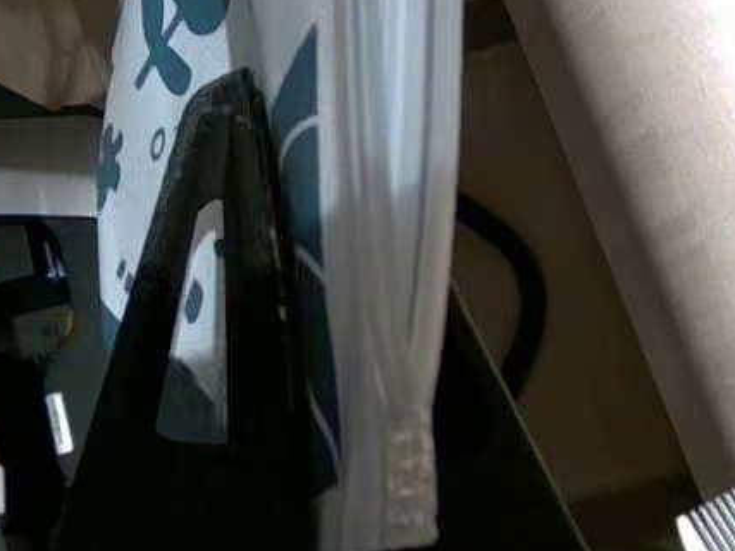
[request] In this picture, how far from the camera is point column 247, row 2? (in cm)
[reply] 11.5
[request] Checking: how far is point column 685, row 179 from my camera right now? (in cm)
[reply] 29.8
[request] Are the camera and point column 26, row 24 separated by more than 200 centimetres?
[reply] no
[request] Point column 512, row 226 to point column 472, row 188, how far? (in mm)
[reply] 50
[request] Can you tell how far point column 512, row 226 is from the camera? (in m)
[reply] 1.069
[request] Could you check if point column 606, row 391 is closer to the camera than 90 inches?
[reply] yes
